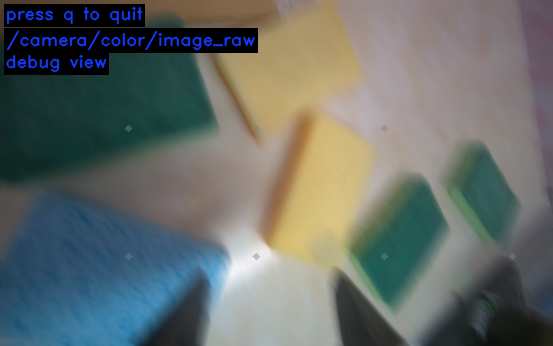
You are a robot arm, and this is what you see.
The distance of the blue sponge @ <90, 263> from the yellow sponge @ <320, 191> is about 159mm.
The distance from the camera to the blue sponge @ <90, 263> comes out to 115mm.
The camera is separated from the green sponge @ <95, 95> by 110mm.
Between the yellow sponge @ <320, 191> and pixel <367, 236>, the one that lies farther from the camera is pixel <367, 236>.
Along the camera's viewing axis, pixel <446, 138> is 248mm out.
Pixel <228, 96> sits 154mm from the camera.
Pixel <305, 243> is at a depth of 157mm.
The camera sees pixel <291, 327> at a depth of 175mm.
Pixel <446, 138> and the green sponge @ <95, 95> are 354mm apart.
